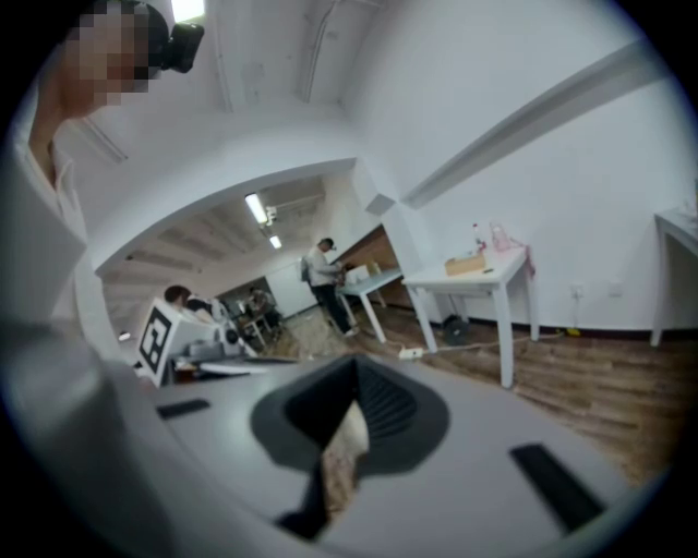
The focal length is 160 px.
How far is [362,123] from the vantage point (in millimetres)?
1439

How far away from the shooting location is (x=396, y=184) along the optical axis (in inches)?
58.71

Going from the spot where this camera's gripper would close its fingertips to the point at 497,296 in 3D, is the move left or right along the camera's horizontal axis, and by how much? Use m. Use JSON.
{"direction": "right", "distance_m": 0.685}

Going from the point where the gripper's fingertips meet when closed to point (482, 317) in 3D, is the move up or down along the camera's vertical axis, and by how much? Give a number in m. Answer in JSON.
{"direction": "down", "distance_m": 0.348}

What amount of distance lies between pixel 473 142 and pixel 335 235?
11.271 ft

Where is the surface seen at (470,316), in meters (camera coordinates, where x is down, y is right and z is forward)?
(0.416, 1.220, 1.473)

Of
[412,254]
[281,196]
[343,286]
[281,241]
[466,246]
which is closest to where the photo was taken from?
[466,246]

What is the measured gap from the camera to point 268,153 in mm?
1277

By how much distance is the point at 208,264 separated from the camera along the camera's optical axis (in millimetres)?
5090

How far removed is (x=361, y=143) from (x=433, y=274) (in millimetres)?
1608

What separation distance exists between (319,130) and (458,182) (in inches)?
60.87

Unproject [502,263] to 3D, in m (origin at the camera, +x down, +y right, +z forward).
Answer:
(-0.071, 0.792, 0.697)

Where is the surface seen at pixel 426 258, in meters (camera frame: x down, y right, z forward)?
(-0.182, 0.757, 1.597)

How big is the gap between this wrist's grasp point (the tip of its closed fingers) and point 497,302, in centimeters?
87.3

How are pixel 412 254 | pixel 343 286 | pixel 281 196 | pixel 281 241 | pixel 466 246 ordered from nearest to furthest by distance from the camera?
pixel 466 246 → pixel 412 254 → pixel 343 286 → pixel 281 196 → pixel 281 241

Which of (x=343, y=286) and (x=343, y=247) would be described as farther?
(x=343, y=247)

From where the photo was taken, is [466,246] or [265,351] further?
[265,351]

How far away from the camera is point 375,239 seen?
8.675ft

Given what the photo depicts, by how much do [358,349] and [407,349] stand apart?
2.273ft

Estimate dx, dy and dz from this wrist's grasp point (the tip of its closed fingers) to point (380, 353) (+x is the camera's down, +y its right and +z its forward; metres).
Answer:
(0.820, 0.313, 1.643)

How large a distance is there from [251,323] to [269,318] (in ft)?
2.56

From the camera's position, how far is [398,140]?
1193mm

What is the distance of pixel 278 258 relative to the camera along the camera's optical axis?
5958mm

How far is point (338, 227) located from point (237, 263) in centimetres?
455.0

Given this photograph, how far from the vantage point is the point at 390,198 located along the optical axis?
5.078ft

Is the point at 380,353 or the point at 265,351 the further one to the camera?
the point at 265,351

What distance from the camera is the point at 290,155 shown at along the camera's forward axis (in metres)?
1.34
